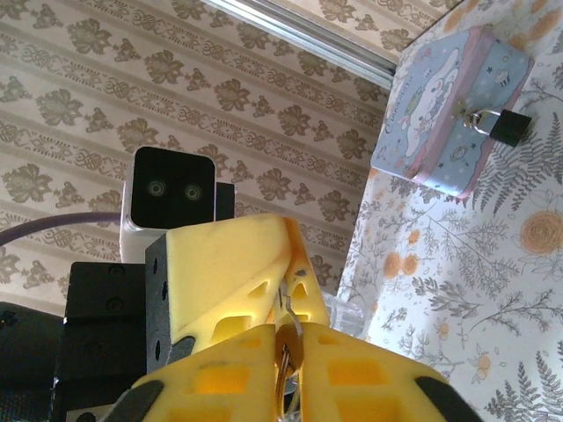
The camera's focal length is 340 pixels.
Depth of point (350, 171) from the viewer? About 29.3 in
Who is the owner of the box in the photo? The photo does not show that.
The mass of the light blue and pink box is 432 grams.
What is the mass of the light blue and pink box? 432 grams.
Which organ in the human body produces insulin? The pancreas.
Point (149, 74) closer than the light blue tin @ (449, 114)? No
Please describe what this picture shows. A yellow robotic gripper is seen above a surface with a floral and fern pattern, near a light blue and pink box with a padlock and a wall with patterned wallpaper.
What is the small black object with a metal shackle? A padlock.
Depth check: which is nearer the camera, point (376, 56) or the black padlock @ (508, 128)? The black padlock @ (508, 128)
